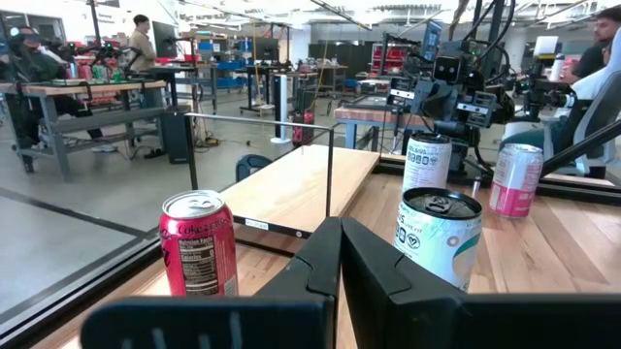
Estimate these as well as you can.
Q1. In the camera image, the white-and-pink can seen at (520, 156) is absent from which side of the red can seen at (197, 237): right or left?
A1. left

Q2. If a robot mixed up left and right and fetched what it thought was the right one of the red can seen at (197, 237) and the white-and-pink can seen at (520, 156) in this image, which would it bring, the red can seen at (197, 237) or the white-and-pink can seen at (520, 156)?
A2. the red can

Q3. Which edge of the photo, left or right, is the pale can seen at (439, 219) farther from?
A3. left

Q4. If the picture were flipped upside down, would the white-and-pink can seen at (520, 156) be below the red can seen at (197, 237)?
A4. yes

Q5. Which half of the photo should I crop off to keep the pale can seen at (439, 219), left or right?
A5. left

